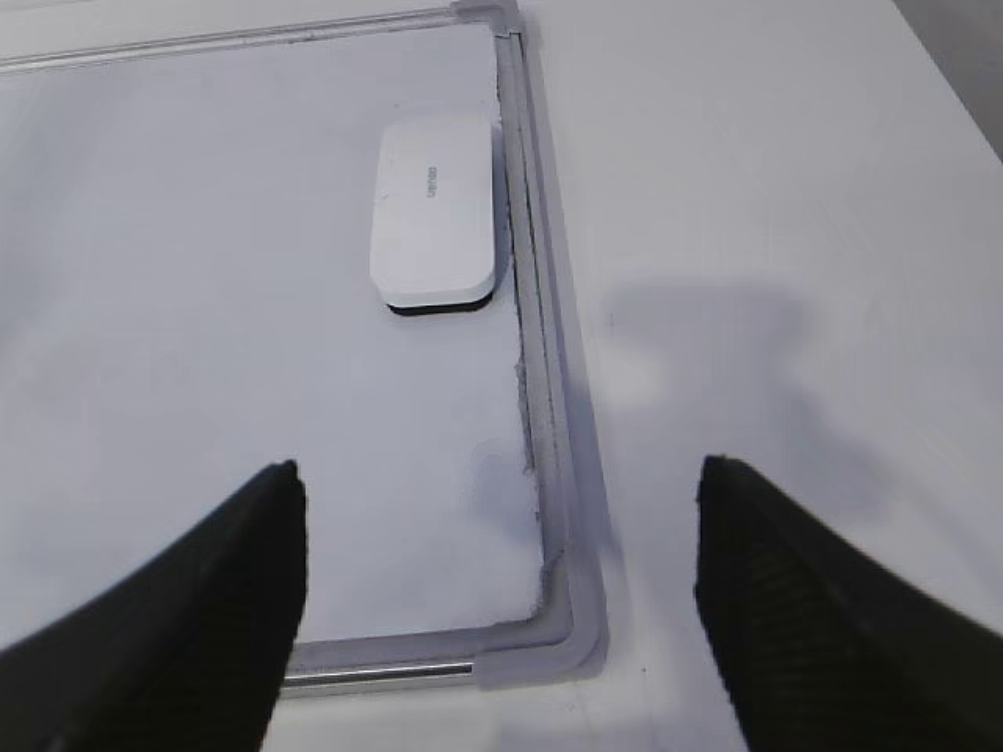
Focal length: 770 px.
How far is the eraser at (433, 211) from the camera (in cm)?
40.7
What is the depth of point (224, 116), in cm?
50.2
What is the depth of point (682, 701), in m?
0.281
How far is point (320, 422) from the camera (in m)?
0.359
